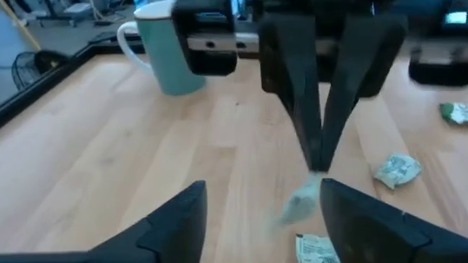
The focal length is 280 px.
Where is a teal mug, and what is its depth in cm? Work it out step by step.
Position in the image: (180, 82)
Edges: (140, 8), (175, 95)
Span in pixels = √((175 - 140)² + (95 - 8)²) = 94 px
Physical span ≈ 12.9 cm
Distance from the camera = focal length · physical span / span in pixels = 280 · 12.9 / 94 = 38.4 cm
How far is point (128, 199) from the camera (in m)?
0.28
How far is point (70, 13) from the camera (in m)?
4.16
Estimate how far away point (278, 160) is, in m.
0.31
